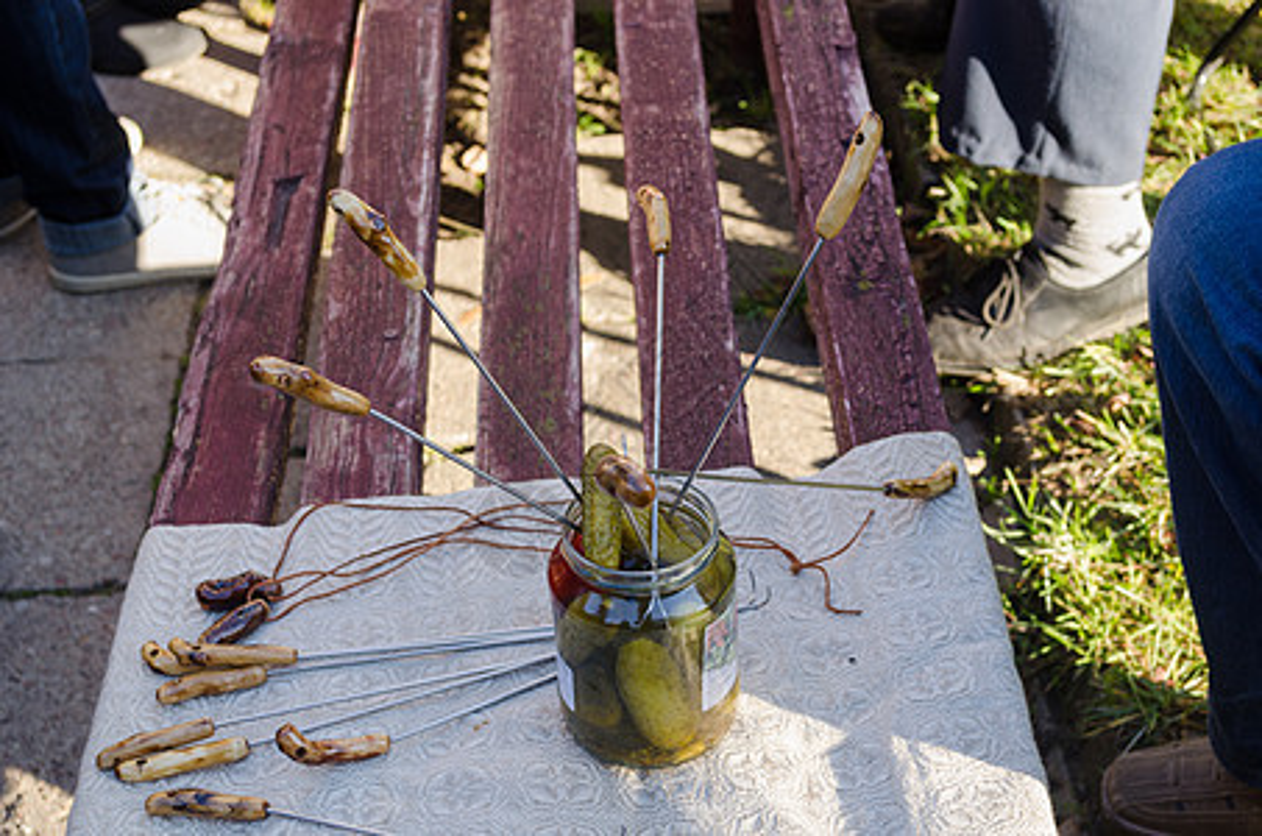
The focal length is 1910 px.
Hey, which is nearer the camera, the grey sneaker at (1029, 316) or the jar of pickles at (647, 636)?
The jar of pickles.
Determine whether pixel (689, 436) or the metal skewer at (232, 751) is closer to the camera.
The metal skewer at (232, 751).
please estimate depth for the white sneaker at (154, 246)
2.1 m.
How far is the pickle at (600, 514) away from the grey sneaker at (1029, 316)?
0.9 m.
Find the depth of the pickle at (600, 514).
1.0 m.
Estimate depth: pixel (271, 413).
1.4 m.
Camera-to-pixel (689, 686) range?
1.1 m.
